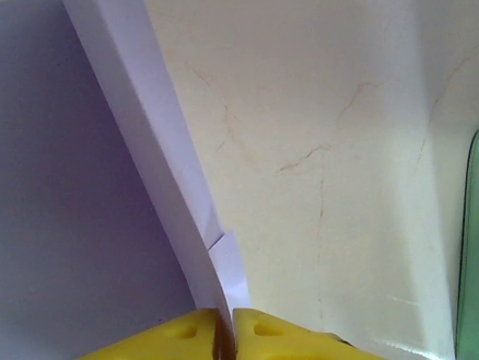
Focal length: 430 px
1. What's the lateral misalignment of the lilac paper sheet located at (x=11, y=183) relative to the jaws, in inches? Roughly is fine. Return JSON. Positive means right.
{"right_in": -2}
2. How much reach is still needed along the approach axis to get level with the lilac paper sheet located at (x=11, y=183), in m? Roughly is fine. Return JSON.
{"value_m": 0.03}
